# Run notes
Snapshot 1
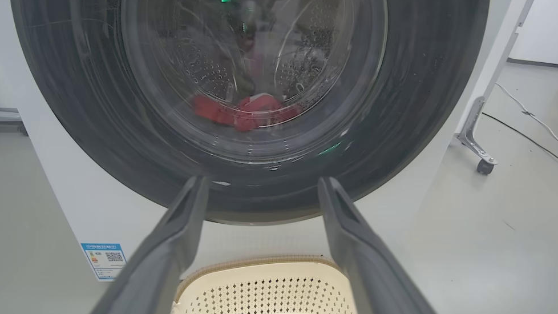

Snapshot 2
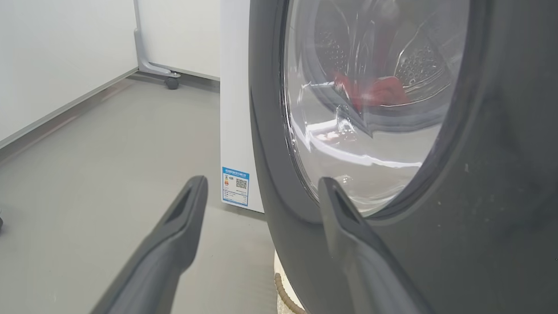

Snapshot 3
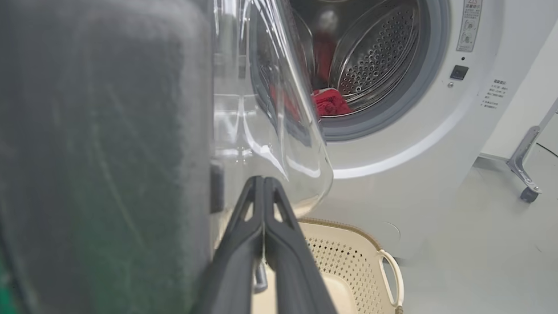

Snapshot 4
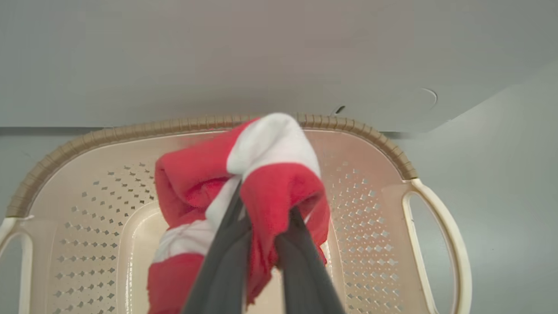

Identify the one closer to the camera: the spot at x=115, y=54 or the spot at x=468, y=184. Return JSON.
{"result": "spot at x=115, y=54"}
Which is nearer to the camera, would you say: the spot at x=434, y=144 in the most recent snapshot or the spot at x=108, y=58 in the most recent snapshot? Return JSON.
{"result": "spot at x=108, y=58 in the most recent snapshot"}
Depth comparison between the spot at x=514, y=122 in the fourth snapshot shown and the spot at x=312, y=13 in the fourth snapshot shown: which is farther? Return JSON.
{"result": "spot at x=514, y=122 in the fourth snapshot shown"}
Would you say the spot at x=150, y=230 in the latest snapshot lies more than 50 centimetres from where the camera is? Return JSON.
{"result": false}
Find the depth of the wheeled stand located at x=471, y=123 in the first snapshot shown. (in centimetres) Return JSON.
{"result_cm": 103.4}
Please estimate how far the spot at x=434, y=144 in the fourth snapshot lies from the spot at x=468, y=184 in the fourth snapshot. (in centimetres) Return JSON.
{"result_cm": 6.8}
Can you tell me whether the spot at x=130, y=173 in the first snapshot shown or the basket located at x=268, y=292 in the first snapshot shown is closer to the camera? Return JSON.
{"result": "spot at x=130, y=173 in the first snapshot shown"}
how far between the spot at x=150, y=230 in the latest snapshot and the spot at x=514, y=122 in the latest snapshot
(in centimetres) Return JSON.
{"result_cm": 53.9}
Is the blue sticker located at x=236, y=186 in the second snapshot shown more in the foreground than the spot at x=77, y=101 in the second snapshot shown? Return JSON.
{"result": true}
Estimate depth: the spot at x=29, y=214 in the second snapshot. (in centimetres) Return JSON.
{"result_cm": 58.4}
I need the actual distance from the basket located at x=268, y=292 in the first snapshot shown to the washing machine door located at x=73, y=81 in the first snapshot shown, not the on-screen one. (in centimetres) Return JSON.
{"result_cm": 40.2}
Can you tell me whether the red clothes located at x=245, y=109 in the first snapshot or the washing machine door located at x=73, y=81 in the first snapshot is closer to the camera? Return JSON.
{"result": "washing machine door"}
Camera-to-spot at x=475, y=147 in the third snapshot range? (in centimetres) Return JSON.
{"result_cm": 47.2}
